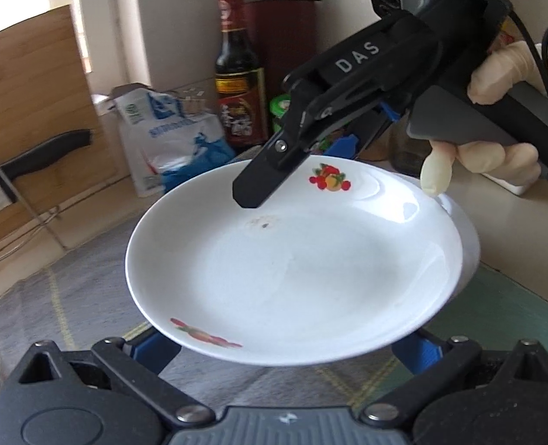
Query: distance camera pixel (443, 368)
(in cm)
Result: 7.1 cm
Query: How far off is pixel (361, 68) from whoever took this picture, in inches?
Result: 4.5 in
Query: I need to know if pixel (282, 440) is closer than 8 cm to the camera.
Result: yes
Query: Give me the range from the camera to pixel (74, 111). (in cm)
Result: 32.2 cm
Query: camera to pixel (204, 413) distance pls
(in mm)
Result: 60 mm
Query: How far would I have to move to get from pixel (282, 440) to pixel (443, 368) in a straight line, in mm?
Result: 49 mm
